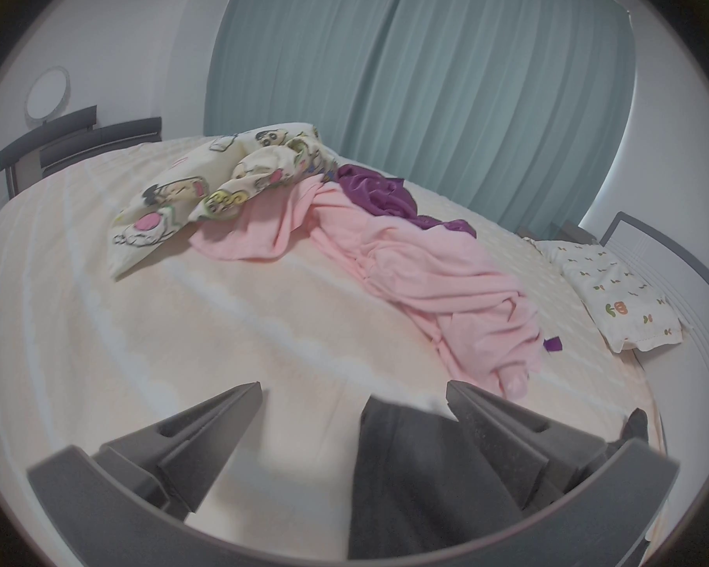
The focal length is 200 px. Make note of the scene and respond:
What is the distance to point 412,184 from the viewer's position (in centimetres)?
86.9

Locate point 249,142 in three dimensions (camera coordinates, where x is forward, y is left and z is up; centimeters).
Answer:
(16.4, 10.5, 14.2)

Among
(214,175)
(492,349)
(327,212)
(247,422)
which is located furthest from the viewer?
(327,212)

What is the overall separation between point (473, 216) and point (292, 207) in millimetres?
775

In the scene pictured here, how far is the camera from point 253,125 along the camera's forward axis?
1332 millimetres

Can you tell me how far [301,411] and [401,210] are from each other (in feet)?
0.687

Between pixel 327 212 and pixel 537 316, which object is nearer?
pixel 537 316

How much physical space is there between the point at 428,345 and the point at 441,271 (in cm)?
6.1

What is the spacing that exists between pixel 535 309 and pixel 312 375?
171 mm

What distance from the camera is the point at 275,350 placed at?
0.387 feet

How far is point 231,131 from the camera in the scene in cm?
142.9

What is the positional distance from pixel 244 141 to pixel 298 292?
0.524 ft

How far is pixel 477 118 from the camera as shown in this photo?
0.839m

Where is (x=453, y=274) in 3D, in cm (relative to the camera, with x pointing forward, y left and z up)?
(14.9, -7.8, 0.7)

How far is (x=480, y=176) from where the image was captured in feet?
3.322

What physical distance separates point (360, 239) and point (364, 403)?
14.5 centimetres

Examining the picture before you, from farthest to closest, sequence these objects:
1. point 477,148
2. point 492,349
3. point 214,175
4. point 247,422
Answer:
point 477,148 > point 214,175 > point 492,349 > point 247,422

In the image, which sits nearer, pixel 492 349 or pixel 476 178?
pixel 492 349

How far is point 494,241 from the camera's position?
0.519 metres

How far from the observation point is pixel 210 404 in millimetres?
60

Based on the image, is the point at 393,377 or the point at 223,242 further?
the point at 223,242

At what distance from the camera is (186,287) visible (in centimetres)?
12.9

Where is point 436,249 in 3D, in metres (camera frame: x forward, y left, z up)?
(0.160, -0.067, 0.029)
